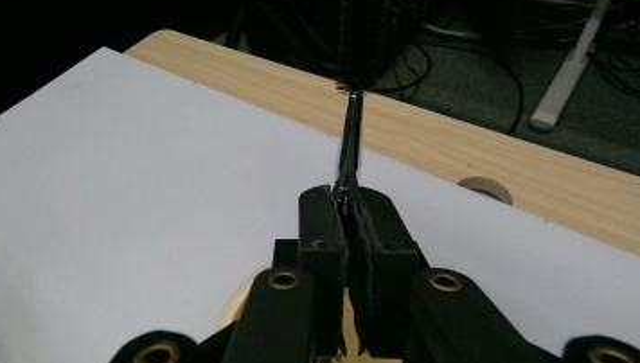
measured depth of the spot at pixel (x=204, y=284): 0.297 m
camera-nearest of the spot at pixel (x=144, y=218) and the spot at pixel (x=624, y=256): the spot at pixel (x=624, y=256)
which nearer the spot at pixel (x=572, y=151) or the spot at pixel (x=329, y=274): the spot at pixel (x=329, y=274)
